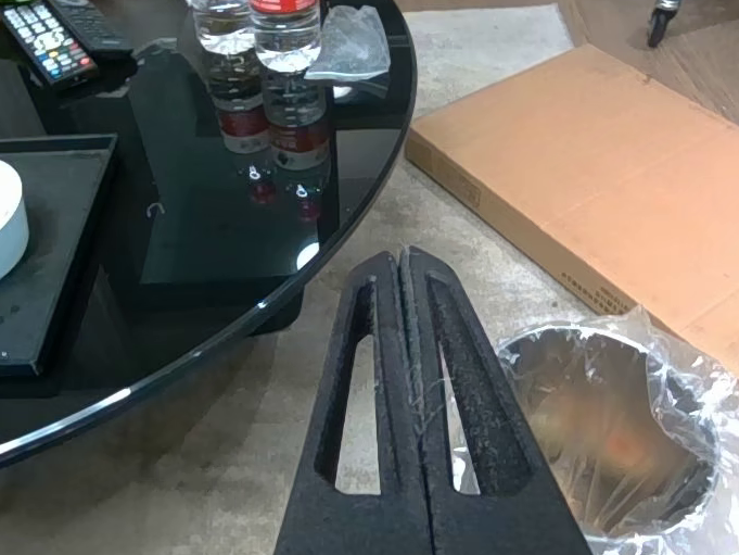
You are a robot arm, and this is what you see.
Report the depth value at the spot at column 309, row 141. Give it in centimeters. 61.6 cm
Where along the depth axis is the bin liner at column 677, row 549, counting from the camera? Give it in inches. 20.7 in
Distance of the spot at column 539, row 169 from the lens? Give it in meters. 1.222 m
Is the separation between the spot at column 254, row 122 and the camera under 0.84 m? Yes
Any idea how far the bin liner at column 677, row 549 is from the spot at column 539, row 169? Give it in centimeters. 79.9 cm
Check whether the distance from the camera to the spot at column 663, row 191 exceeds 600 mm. Yes
